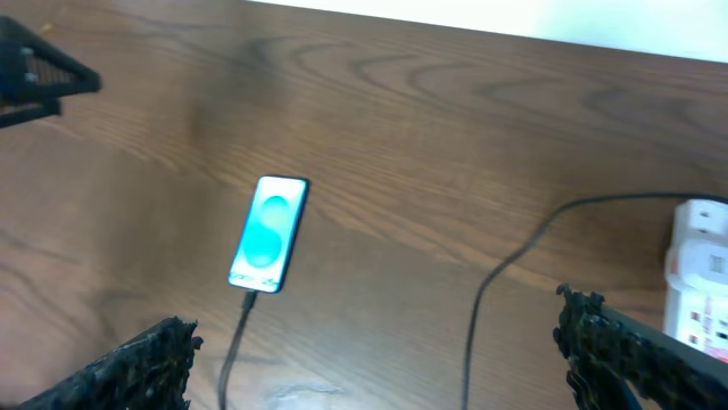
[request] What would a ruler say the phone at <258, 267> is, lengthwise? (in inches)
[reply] 6.1 in
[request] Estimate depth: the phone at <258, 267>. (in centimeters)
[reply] 47.7 cm
